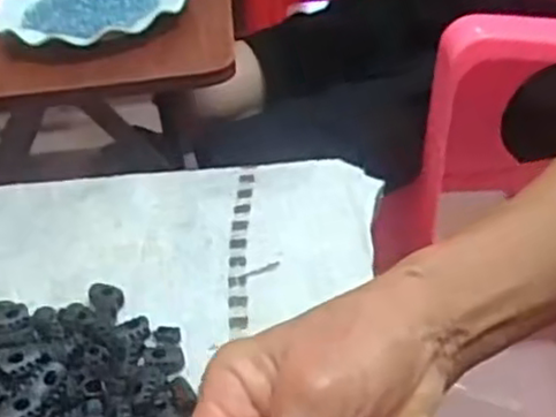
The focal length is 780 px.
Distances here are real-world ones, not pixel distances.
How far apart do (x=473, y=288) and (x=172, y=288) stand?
0.20m

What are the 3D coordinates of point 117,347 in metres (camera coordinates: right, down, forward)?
(-0.088, 0.077, 0.425)

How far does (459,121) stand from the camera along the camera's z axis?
0.79 metres

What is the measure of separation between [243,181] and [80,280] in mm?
140

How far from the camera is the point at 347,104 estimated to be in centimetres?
86.2

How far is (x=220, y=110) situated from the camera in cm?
87.6

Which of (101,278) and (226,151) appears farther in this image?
(226,151)

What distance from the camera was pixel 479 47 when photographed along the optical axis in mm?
718

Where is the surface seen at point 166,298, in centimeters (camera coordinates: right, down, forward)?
(-6.7, 5.4, 46.4)

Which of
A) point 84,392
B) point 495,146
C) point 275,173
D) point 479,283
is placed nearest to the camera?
point 479,283

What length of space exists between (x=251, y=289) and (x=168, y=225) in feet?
0.28

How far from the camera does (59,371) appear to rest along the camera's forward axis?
381 millimetres

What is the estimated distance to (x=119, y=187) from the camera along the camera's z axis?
1.827 ft

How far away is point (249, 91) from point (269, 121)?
0.134 ft

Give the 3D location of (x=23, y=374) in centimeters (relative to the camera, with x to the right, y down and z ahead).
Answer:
(-12.6, 8.2, 37.7)

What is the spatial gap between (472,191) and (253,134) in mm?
248

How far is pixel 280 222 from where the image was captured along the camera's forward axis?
1.703 ft

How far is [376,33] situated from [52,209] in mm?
424

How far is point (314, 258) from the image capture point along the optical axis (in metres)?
0.50

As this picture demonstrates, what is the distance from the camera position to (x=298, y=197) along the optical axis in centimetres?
53.9

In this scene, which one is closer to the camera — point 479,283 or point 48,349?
point 479,283

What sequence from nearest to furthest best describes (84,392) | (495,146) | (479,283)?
1. (479,283)
2. (84,392)
3. (495,146)

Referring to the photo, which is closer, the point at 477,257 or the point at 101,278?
the point at 477,257
